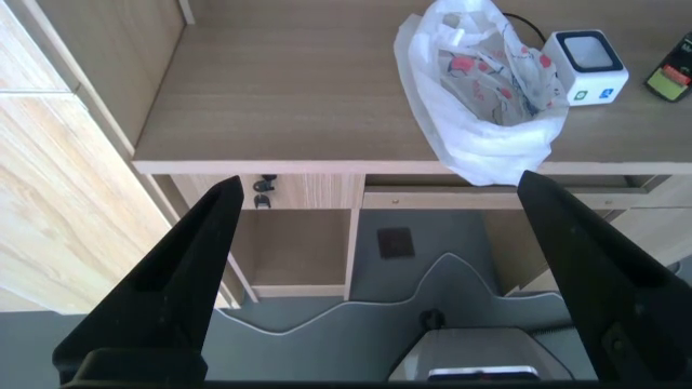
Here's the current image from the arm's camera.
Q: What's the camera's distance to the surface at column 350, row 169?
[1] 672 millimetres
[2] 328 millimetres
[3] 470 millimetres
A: [3]
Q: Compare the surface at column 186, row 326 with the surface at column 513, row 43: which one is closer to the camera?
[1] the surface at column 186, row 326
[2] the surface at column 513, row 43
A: [1]
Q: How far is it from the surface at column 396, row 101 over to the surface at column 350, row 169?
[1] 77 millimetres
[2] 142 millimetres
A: [2]
